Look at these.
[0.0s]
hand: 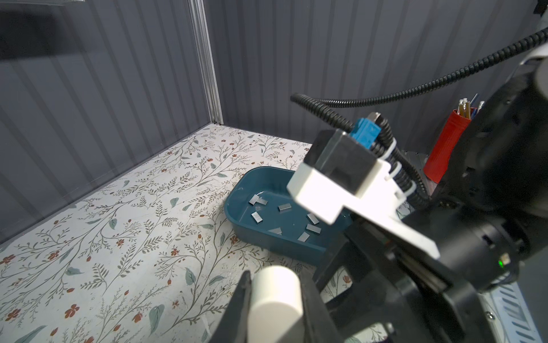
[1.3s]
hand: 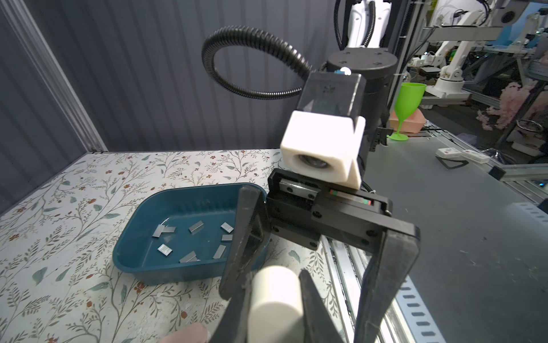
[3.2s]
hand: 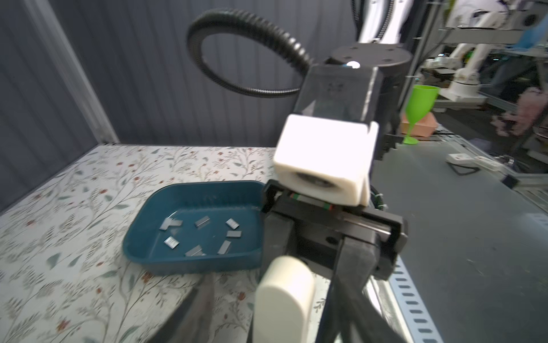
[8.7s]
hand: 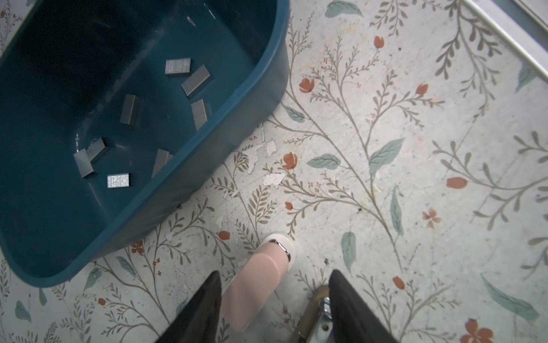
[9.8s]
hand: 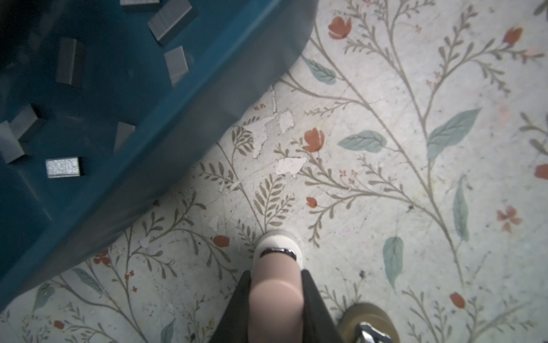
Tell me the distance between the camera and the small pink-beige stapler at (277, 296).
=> 71 millimetres
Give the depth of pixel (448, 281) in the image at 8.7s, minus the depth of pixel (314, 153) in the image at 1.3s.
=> 29 millimetres
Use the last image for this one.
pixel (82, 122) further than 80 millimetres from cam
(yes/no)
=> yes
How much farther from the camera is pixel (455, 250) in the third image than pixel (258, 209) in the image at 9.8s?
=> 248 millimetres
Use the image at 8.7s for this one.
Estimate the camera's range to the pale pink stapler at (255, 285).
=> 113 millimetres
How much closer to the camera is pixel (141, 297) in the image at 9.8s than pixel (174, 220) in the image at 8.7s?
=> 43 millimetres
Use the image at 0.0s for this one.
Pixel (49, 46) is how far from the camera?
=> 388 millimetres
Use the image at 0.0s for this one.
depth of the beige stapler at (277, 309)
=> 68 millimetres
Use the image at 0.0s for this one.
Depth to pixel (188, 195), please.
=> 464 millimetres
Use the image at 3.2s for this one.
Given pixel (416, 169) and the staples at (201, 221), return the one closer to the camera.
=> the staples at (201, 221)
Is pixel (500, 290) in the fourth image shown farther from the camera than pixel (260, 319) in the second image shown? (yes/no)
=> yes
